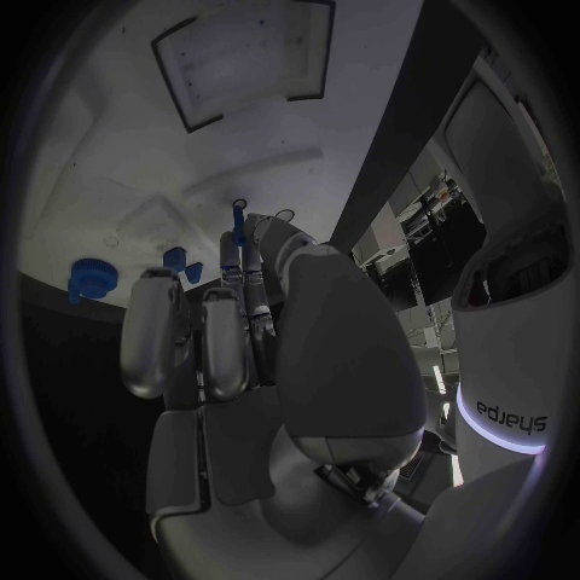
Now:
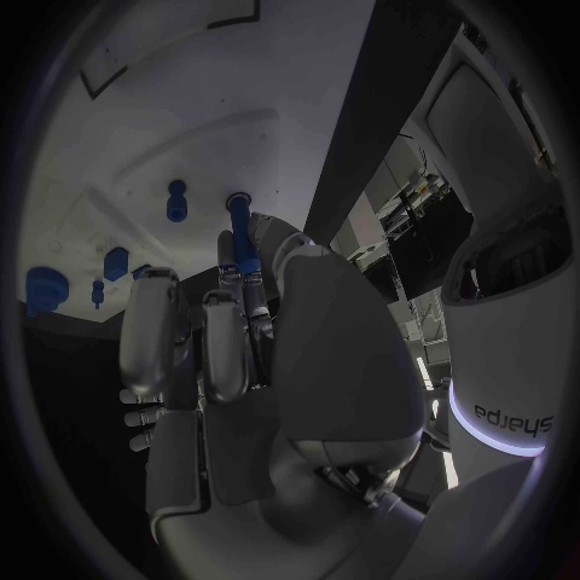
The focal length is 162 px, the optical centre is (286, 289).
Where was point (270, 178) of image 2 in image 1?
[311, 199]
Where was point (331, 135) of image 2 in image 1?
[361, 166]
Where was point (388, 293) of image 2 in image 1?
[407, 297]
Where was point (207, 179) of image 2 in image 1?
[264, 199]
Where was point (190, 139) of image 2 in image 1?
[256, 170]
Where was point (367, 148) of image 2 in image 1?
[389, 172]
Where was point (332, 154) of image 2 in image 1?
[361, 178]
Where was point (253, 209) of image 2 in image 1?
[294, 222]
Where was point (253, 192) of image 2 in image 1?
[296, 209]
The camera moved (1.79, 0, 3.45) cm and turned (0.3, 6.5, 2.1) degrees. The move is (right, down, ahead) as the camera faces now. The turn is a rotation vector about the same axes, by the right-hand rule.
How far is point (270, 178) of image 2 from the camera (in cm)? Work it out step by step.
In image 1: (311, 199)
Lens distortion: too large to triangulate
Depth by eye ≈ 11.8 cm
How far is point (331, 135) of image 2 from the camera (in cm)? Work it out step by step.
In image 1: (361, 166)
Lens distortion: too large to triangulate
Depth by eye ≈ 10.5 cm
